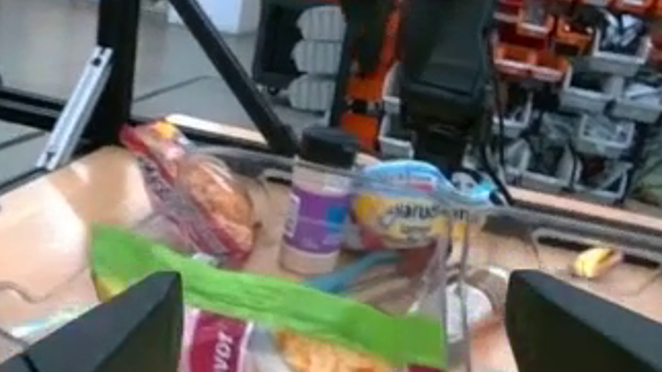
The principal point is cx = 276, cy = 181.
Q: Give the purple label's coordinates in the camera frame, in millimeters, with axes x right, y up, z forward.
A: 30, -20, 492
Q: Give the snack packet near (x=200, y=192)'s location relative to the fingertip point as (x, y, z) in millimeters; axes follow the camera with x right, y up, z forward.
A: -67, 13, 374
